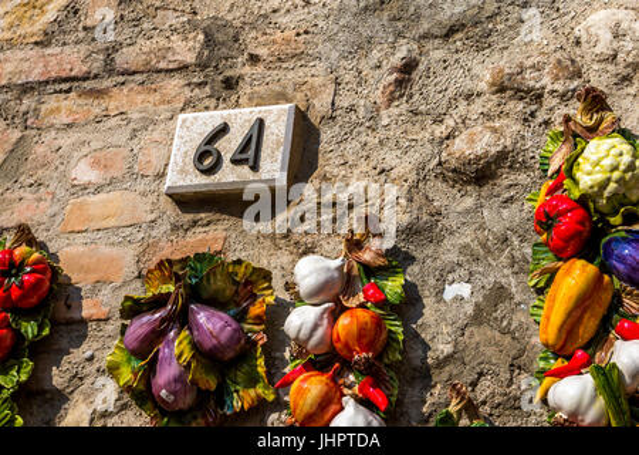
For the hanging ceramic garland at pixel (x=345, y=337), is its width over 29 cm?
No.
As seen in the photo, which lies farther from the camera: the white garlic at pixel (x=578, y=401) or the red brick at pixel (x=107, y=103)?
red brick
Camera-to-hanging ceramic garland at pixel (x=345, y=337) range, in centimeters? Number only.
146
At what distance from the camera does the yellow pepper at pixel (x=574, y=306) appear, in centimeters? Number only.
139
